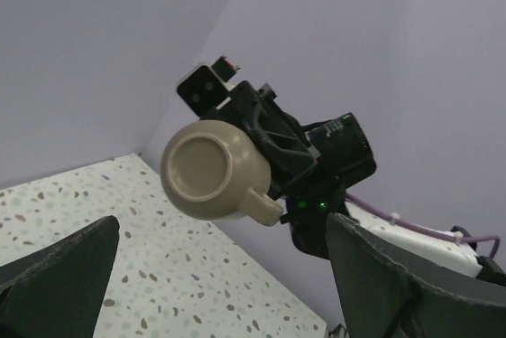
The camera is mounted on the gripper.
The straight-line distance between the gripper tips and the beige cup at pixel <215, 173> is 5.4 centimetres.
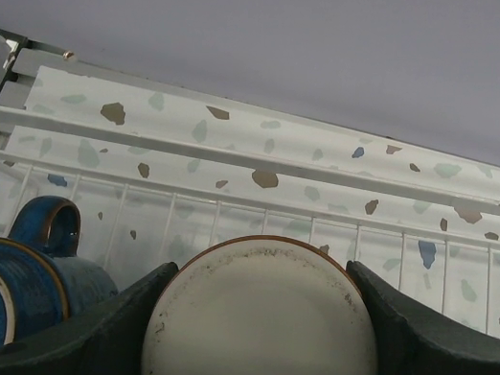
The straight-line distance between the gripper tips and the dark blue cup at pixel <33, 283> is 8.0 centimetres.
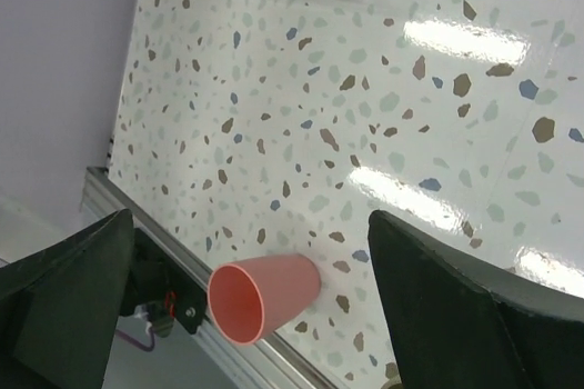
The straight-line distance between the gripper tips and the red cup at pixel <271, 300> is 27.2 centimetres.
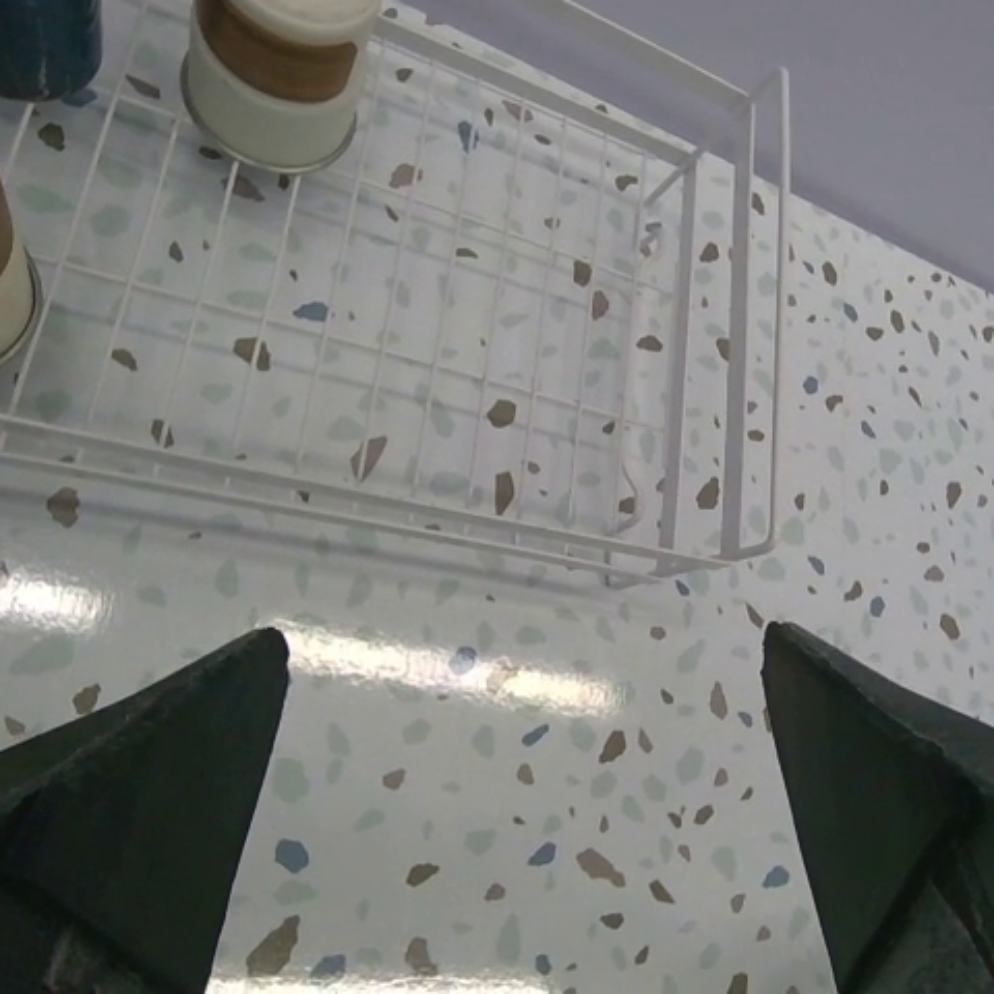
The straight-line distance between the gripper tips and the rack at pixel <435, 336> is 31.7 centimetres.
